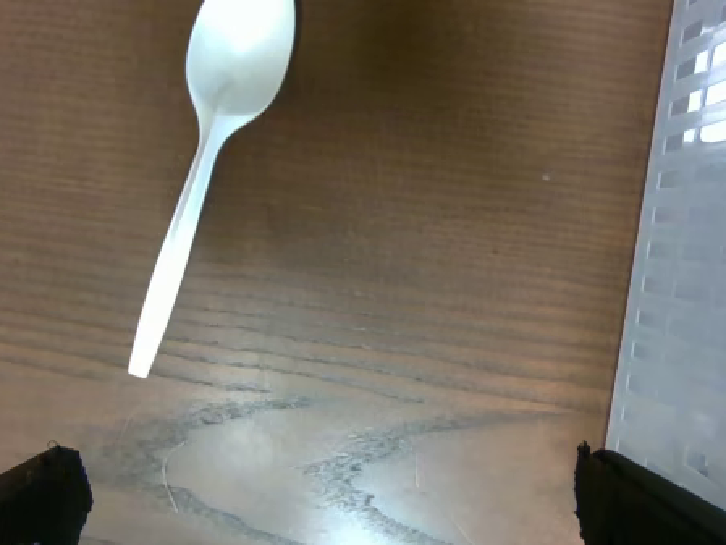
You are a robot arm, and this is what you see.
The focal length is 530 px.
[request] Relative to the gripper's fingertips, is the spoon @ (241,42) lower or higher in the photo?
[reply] higher
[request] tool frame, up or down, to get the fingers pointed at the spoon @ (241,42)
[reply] up
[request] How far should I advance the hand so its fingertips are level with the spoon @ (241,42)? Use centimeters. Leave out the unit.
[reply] 14.9
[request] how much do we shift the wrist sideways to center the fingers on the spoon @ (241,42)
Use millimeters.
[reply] left by 31
